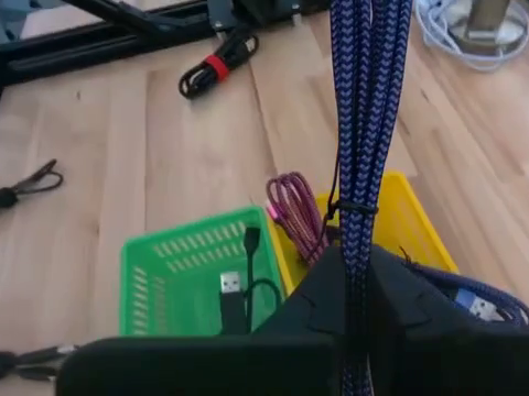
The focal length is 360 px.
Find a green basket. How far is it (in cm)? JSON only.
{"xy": [176, 259], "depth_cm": 29.8}
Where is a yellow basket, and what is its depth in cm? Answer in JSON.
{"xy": [403, 230], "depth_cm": 29.1}
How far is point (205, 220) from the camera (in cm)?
27.8
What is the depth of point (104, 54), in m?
0.482
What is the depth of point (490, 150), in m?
0.359
